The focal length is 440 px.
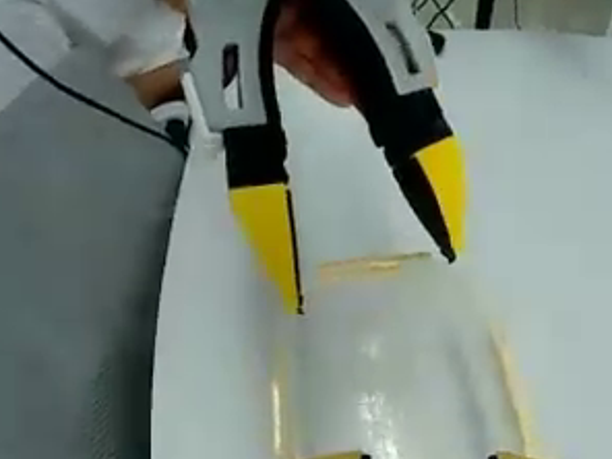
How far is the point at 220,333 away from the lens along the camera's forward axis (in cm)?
30.0

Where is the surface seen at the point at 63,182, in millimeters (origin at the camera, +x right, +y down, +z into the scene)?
(-199, -37, 311)

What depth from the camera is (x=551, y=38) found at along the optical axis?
0.611m

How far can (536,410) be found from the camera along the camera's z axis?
22.6 cm

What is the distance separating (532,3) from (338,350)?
3.744 metres

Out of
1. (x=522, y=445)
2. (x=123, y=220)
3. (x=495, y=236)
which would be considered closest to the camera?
(x=522, y=445)

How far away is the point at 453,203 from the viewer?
0.168 m

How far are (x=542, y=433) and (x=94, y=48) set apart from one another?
2.822ft

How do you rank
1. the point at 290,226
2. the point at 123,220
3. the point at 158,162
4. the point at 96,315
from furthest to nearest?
1. the point at 158,162
2. the point at 123,220
3. the point at 96,315
4. the point at 290,226

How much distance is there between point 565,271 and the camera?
29.3 centimetres

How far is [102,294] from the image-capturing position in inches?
12.35

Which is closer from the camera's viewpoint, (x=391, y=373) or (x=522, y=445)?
(x=522, y=445)

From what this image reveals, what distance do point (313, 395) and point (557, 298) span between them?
18.9 centimetres

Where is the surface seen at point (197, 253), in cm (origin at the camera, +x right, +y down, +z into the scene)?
(-9.1, 1.9, 35.6)

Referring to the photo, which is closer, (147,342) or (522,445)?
(522,445)

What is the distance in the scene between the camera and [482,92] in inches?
19.19

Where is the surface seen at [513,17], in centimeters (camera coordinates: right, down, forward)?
(142.1, -158.5, 264.3)

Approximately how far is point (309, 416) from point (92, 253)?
0.208 metres

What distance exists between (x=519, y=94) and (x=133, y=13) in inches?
27.98

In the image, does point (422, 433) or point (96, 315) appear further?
point (96, 315)

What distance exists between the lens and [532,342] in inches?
10.19

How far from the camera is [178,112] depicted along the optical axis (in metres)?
0.698

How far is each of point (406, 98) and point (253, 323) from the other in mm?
197
